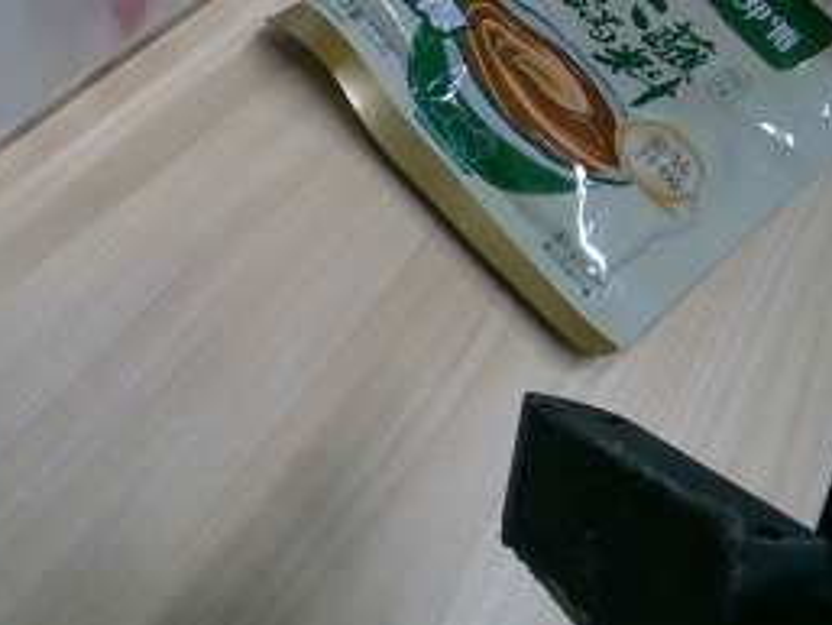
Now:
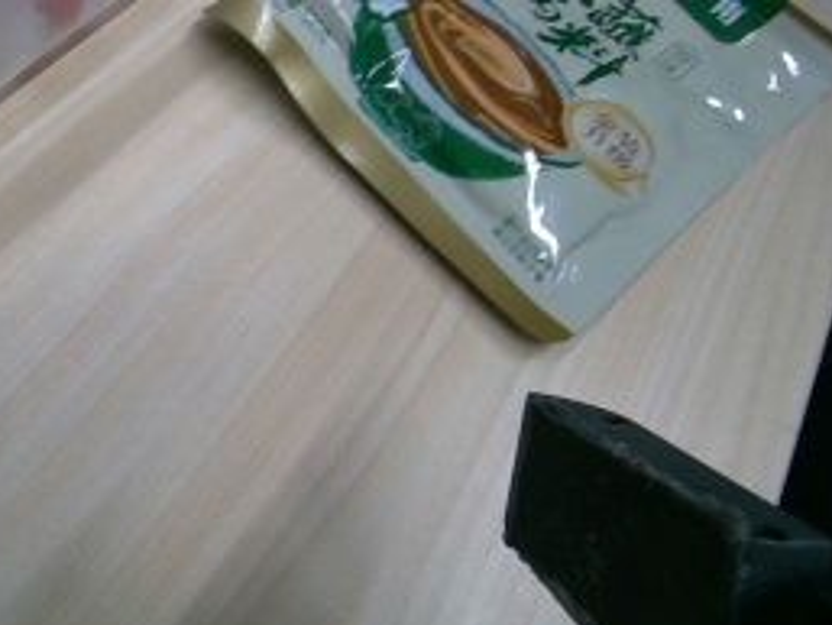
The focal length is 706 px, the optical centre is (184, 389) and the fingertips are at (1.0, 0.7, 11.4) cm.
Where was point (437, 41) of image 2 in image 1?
[495, 58]
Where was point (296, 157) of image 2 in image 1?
[352, 164]
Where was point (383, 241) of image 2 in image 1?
[434, 249]
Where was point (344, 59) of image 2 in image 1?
[403, 73]
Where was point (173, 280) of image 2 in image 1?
[231, 277]
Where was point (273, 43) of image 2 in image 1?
[335, 54]
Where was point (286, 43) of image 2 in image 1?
[347, 55]
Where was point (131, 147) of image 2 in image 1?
[194, 149]
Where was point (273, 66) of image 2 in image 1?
[334, 76]
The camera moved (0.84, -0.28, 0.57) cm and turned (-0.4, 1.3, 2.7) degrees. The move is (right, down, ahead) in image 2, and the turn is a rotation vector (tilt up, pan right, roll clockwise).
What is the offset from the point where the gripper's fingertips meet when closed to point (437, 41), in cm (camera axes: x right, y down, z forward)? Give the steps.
Same point in image 1: (495, 58)
Lens distortion: small
Without the rotation = (495, 58) rotated by (0.4, -1.3, -2.7) degrees = (461, 41)
Disparity in x = 461 - 437 = 24 px
Pixels from centre = 461 - 184 = 277 px
Depth = (focal length * move right - pixels from centre * move ahead) / disparity = (706 * 0.84 - 277 * 0.57) / 24 = (593.04 - 157.89) / 24 = 435.15 / 24 = 18.1 cm
Right of the camera = (x - centre x) * depth / focal length = (437 - 184) * 18.1 / 706 = 6.5 cm
Down from the camera = (y - centre y) * depth / focal length = (41 - 389) * 18.1 / 706 = -8.9 cm
Offset = (right, down, depth) - fingertips = (6.5, -8.9, 18.1) - (1.0, 0.7, 11.4) = (5.5, -9.6, 6.7) cm
Is that point where the fingertips would close? no
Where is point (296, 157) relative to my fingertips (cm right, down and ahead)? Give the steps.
Same point in image 1: (352, 164)
Lens distortion: small
Without the rotation = (352, 164) rotated by (0.4, -1.3, -2.7) degrees = (325, 152)
Disparity in x = 325 - 296 = 29 px
Pixels from centre = 325 - 184 = 141 px
Depth = (focal length * move right - pixels from centre * move ahead) / disparity = (706 * 0.84 - 141 * 0.57) / 29 = (593.04 - 80.37) / 29 = 512.67 / 29 = 17.7 cm
Right of the camera = (x - centre x) * depth / focal length = (296 - 184) * 17.7 / 706 = 2.8 cm
Down from the camera = (y - centre y) * depth / focal length = (157 - 389) * 17.7 / 706 = -5.8 cm
Offset = (right, down, depth) - fingertips = (2.8, -5.8, 17.7) - (1.0, 0.7, 11.4) = (1.8, -6.5, 6.3) cm
Is that point where the fingertips would close? no
